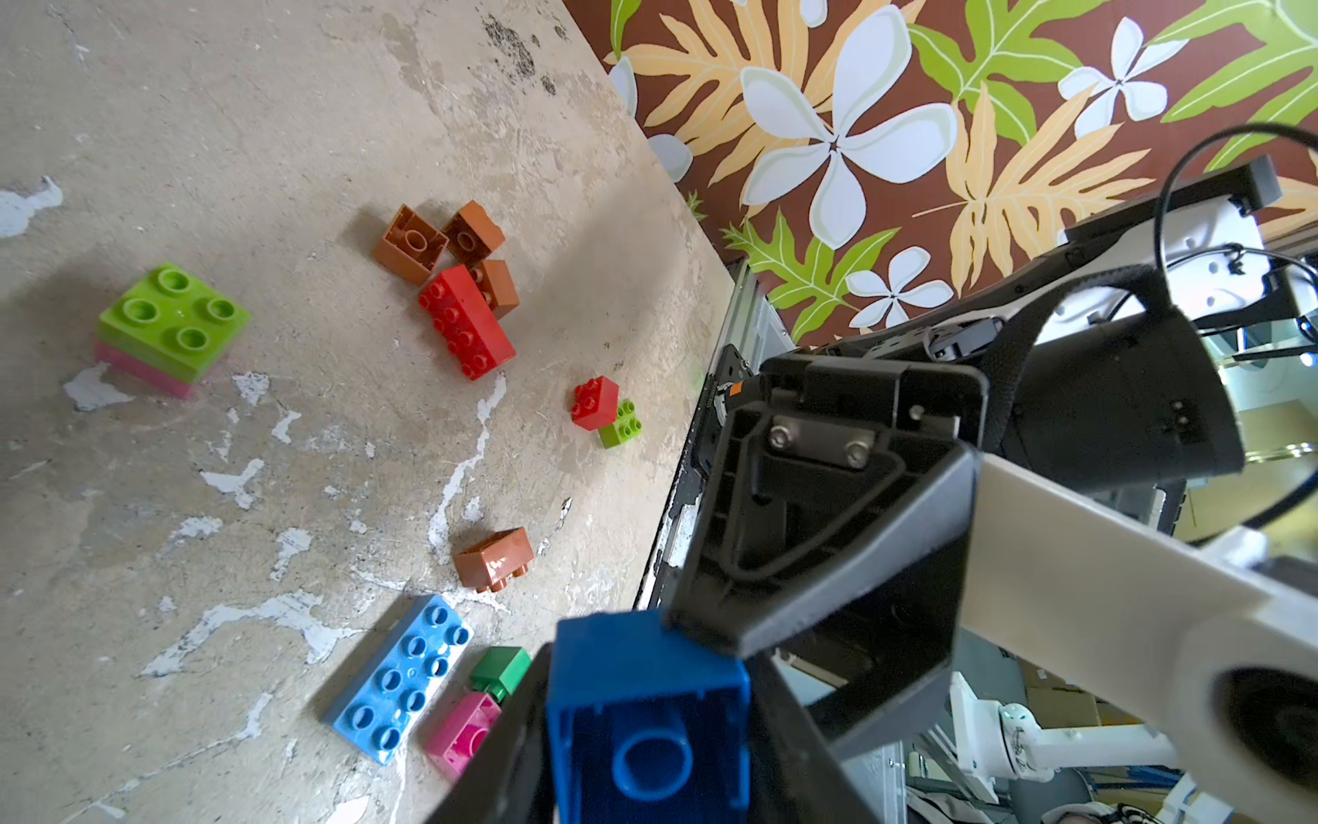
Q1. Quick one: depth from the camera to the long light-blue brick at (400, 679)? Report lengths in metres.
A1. 0.218 metres

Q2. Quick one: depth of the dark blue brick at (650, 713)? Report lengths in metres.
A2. 0.075 metres

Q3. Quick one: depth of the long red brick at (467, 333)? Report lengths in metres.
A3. 0.293 metres

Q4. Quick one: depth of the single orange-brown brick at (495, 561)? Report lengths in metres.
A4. 0.262 metres

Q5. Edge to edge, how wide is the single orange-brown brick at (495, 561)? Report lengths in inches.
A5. 1.1 inches

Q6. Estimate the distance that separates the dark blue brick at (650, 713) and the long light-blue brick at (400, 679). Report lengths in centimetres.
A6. 20.1 centimetres

